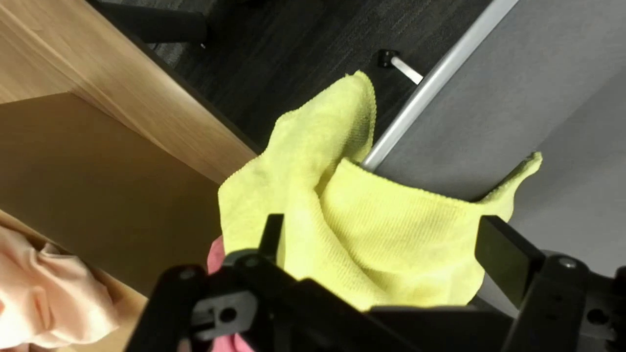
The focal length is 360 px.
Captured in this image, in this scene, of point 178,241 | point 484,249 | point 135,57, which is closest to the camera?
point 484,249

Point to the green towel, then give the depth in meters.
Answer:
(303,151), 0.208 meters

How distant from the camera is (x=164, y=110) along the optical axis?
1.932ft

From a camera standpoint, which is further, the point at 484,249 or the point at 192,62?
the point at 192,62

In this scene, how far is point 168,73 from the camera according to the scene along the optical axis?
572 mm

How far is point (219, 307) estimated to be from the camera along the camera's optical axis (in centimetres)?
11.0

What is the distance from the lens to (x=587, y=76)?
0.17 meters

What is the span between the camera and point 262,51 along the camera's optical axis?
124.8 centimetres

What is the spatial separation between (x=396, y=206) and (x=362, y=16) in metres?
1.10

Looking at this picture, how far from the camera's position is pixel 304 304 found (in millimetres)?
87

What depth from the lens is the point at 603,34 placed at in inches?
6.11

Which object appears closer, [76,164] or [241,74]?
[76,164]

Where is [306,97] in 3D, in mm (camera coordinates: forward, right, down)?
(1279, -29, -289)

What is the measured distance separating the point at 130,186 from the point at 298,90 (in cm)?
86.0

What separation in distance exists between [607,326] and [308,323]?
0.322ft

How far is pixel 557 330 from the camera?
3.10 inches

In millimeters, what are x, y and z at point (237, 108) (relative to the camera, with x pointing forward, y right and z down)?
(1346, -287, -262)

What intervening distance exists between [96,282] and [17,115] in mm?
300
